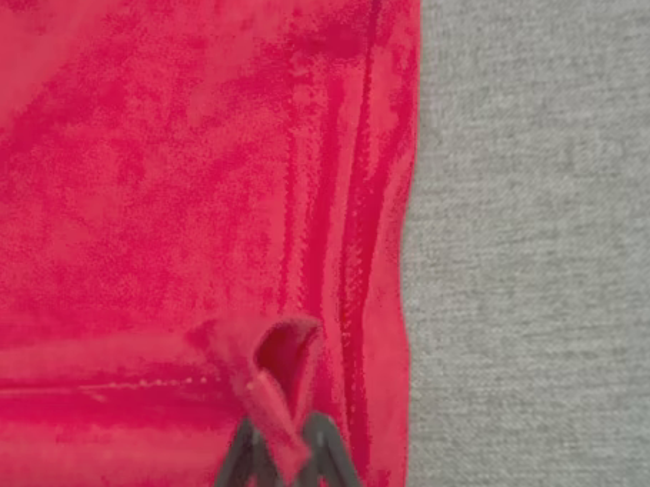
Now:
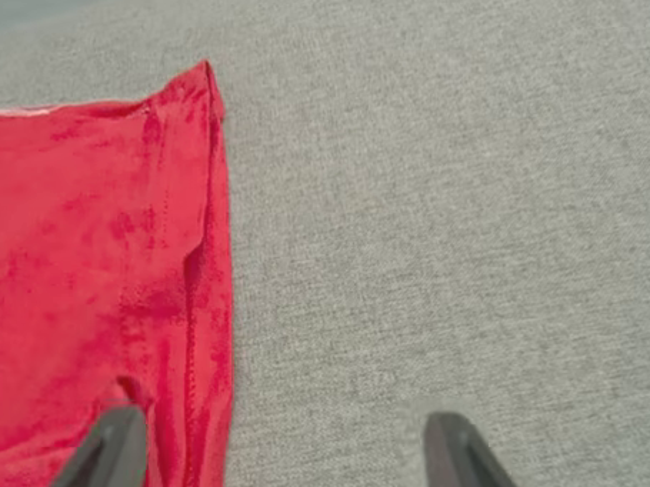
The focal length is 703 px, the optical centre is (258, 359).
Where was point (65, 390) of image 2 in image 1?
[218, 134]
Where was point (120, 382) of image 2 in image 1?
[284, 128]
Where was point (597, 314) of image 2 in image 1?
out of view
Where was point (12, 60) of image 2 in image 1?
out of view
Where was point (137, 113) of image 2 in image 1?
out of view
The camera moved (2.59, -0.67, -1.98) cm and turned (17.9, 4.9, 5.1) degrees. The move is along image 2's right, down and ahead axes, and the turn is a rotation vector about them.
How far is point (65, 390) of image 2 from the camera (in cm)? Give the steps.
Match in image 1: (218, 134)
Lens distortion: small
With the camera's turn undone = (218, 134) rotated by (-17.9, -4.9, -5.1) degrees = (151, 367)
Disparity in x = 151 − 65 = 86 px
Pixels from centre = 151 − 258 = -107 px
Depth = (focal length × move right − pixels from centre × move ahead) ÷ disparity = (703 × 2.59 − (-107) × (-1.98)) ÷ 86 = (1820.77 − 211.86) ÷ 86 = 1608.91 ÷ 86 = 18.7 cm
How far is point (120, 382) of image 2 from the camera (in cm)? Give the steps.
Match in image 1: (284, 128)
Lens distortion: small
With the camera's turn undone = (284, 128) rotated by (-17.9, -4.9, -5.1) degrees = (214, 356)
Disparity in x = 214 − 120 = 94 px
Pixels from centre = 214 − 258 = -44 px
Depth = (focal length × move right − pixels from centre × move ahead) ÷ disparity = (703 × 2.59 − (-44) × (-1.98)) ÷ 94 = (1820.77 − 87.12) ÷ 94 = 1733.65 ÷ 94 = 18.4 cm
